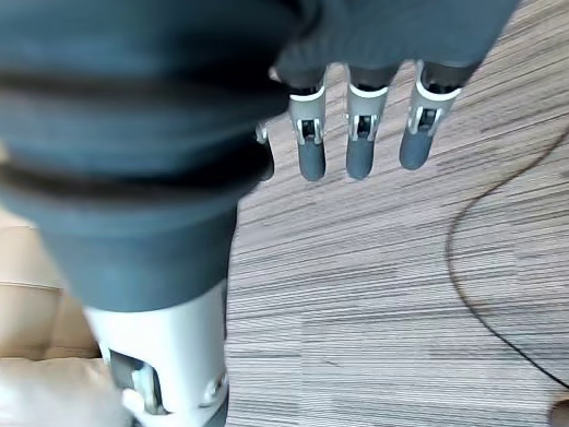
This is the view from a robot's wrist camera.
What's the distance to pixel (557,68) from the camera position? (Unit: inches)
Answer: Close to 24.2 in.
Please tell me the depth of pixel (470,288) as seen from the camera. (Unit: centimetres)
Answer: Looks like 59.2 cm.
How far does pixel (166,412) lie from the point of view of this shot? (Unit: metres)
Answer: Maybe 0.068 m.
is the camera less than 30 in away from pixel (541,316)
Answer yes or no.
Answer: yes
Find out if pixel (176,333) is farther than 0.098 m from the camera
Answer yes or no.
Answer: no
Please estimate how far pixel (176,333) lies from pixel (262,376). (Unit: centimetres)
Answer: Close to 82.3 cm.
